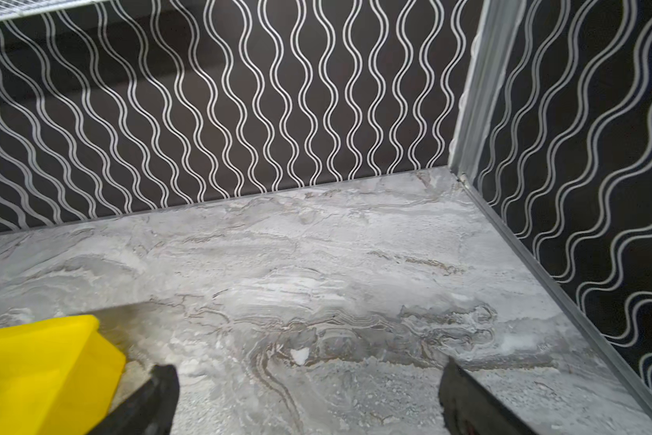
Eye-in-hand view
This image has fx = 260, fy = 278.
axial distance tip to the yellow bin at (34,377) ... 6in
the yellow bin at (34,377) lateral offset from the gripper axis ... 13in to the left
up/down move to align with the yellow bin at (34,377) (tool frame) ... 8in down
